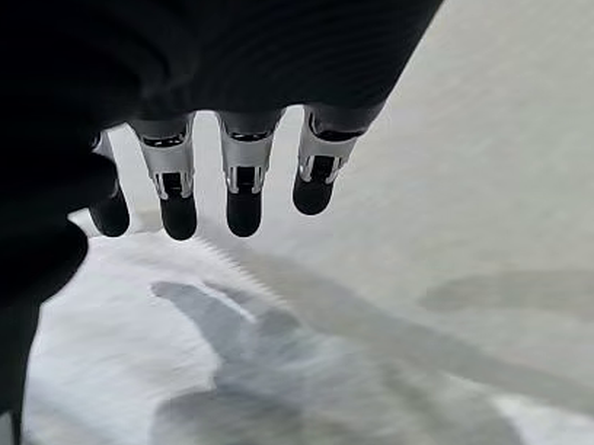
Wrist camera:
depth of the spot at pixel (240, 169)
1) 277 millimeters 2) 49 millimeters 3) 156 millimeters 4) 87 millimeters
3
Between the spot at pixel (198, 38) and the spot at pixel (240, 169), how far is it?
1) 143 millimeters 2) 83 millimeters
2
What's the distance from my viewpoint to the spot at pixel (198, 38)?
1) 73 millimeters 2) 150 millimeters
1
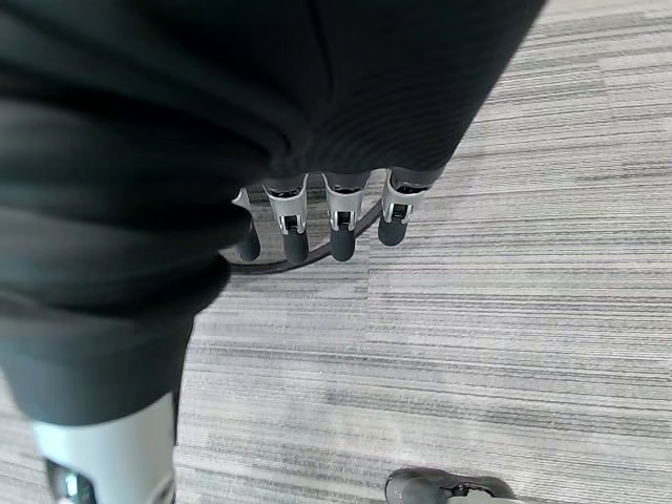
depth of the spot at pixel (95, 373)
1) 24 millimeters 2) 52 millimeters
2
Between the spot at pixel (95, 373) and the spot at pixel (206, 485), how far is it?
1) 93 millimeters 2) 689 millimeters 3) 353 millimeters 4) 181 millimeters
2
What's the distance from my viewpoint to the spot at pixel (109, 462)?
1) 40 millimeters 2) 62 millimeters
2
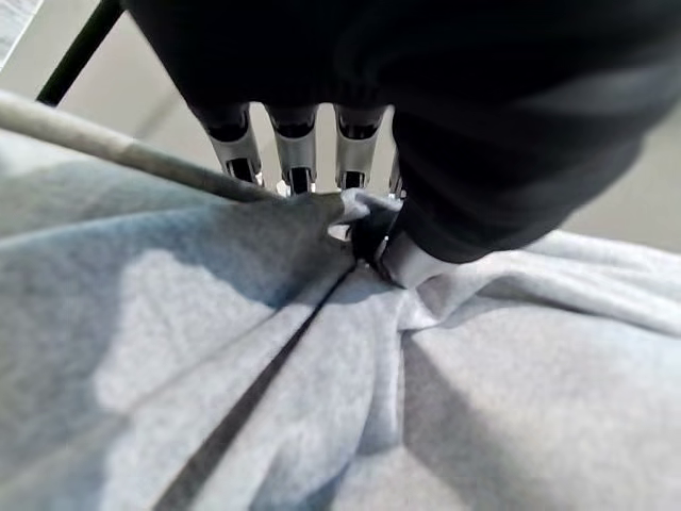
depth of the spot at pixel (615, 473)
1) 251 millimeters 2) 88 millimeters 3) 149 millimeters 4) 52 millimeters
2
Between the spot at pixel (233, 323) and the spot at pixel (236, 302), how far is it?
6 millimeters
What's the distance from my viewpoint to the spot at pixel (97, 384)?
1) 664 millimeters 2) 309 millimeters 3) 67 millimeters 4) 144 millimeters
3
